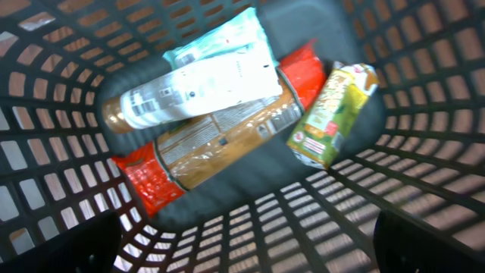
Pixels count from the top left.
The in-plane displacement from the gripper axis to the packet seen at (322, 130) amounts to 93 mm right and 47 mm down.
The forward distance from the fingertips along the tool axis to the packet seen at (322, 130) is 192 mm.
